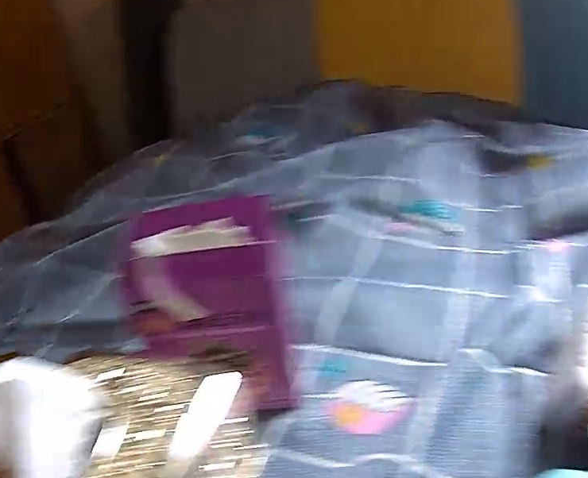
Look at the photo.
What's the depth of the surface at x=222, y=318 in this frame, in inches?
11.6 in
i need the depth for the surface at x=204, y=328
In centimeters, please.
29.9 cm
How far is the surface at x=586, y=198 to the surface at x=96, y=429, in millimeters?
567 mm
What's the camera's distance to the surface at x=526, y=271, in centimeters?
45.5 cm
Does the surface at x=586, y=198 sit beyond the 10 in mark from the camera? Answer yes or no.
yes
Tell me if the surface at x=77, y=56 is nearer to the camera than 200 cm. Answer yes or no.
yes
